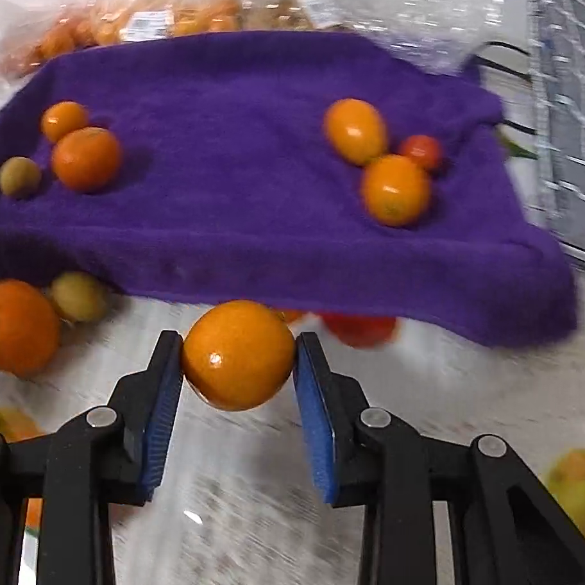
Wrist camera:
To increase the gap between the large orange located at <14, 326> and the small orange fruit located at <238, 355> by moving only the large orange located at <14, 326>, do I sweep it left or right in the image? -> left
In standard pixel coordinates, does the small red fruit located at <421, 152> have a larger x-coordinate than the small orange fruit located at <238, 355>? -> yes
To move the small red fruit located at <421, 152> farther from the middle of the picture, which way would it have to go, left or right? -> right
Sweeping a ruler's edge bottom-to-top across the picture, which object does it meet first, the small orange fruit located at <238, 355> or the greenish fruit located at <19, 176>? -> the small orange fruit
